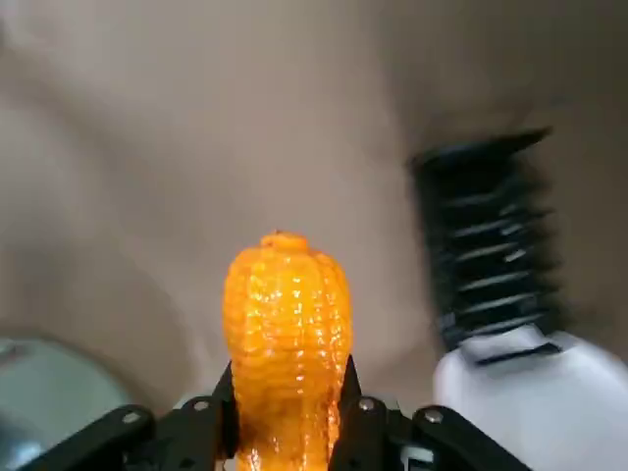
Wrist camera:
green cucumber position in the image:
Not found
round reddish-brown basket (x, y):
No round reddish-brown basket in view
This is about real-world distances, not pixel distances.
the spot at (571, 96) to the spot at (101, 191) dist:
21.8 inches
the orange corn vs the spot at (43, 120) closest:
The orange corn
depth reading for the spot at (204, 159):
16.4 inches
